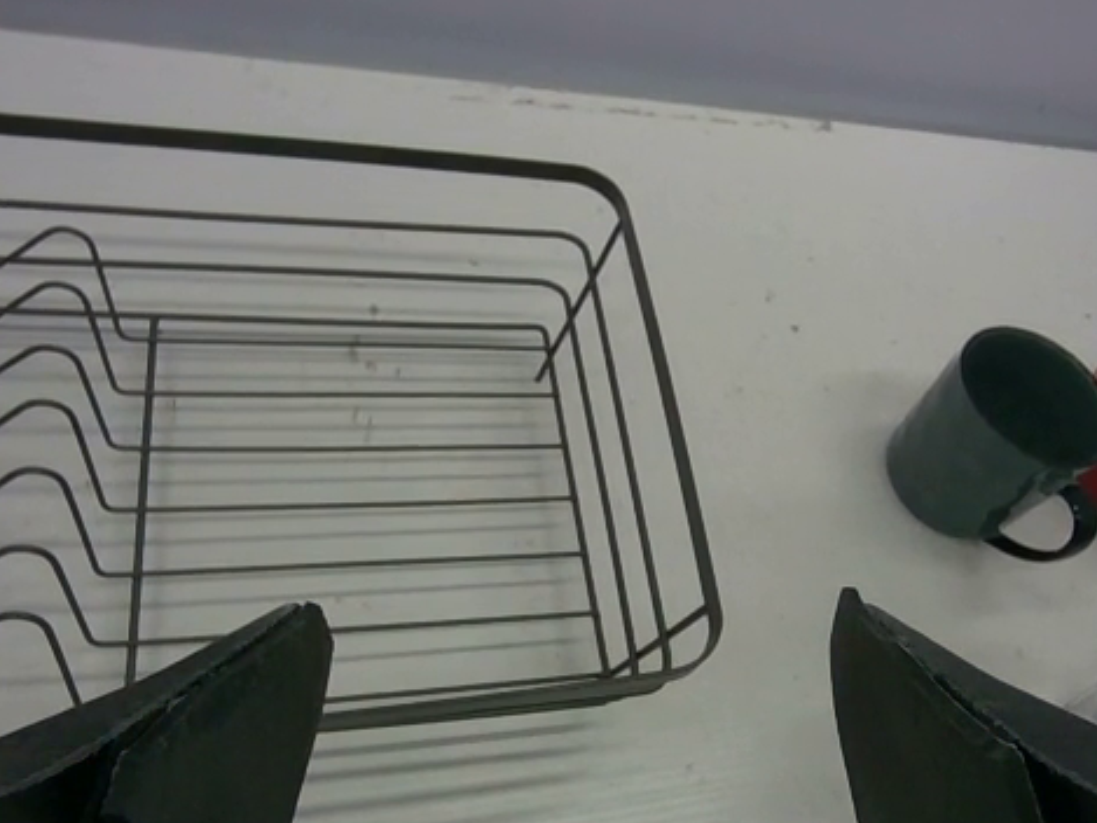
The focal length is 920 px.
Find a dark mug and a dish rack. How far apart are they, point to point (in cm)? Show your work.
Dark mug: pixel (997, 438), depth ≈ 44.5 cm
Dish rack: pixel (214, 379), depth ≈ 44.7 cm
Difference in the image plane ≈ 38.6 cm
Depth difference = 44.7 - 44.5 = 0.2 cm
Distance = sqrt(difference in the image plane^2 + depth difference^2) = sqrt(38.6^2 + 0.2^2) = 38.6 cm
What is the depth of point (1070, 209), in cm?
71.9
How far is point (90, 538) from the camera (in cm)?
39.3
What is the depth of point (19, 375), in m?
0.422
